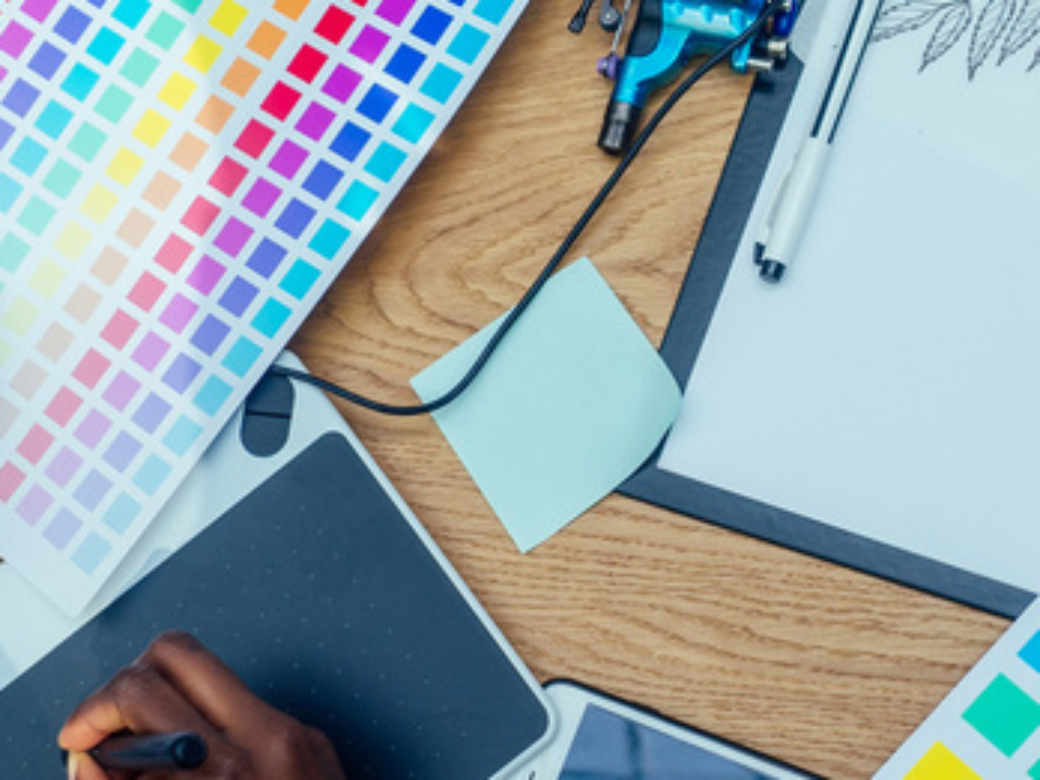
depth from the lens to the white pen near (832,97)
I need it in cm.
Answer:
Roughly 52.2 cm from the viewpoint.
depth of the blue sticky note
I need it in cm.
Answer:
Roughly 52.3 cm from the viewpoint.
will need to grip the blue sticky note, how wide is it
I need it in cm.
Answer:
Roughly 7.3 cm.
